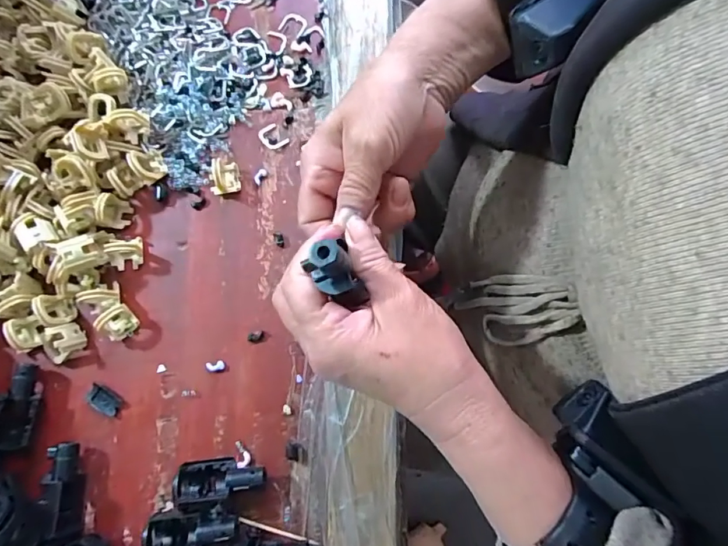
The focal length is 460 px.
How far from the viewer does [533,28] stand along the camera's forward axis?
234 mm

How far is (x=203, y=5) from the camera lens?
354 millimetres

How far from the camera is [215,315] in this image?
31.4 cm

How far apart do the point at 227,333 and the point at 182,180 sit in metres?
0.12

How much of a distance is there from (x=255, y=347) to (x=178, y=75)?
204 mm

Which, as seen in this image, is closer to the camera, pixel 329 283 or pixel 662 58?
pixel 662 58

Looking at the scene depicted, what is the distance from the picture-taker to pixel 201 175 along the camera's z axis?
0.33 meters

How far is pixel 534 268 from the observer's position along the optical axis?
28.0cm

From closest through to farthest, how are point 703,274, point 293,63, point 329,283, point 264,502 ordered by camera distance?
point 703,274, point 329,283, point 264,502, point 293,63

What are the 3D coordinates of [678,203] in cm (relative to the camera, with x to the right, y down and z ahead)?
(10.3, -2.3, 15.2)

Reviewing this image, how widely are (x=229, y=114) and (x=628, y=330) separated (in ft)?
0.95

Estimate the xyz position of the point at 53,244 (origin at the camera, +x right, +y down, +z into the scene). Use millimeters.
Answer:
(-199, -18, 291)

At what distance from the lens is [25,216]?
302 mm

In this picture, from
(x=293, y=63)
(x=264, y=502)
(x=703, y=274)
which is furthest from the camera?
(x=293, y=63)

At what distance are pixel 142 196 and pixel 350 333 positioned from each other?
215 millimetres

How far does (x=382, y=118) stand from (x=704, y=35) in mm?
126

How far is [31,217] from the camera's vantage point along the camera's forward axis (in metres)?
0.30

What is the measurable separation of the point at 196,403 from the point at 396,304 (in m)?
0.17

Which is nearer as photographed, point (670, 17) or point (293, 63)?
point (670, 17)

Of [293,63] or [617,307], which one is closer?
[617,307]

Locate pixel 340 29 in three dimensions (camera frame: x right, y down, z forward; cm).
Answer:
(-1.7, -17.9, 33.6)

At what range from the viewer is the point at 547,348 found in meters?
0.28

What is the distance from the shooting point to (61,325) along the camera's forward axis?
0.992 ft
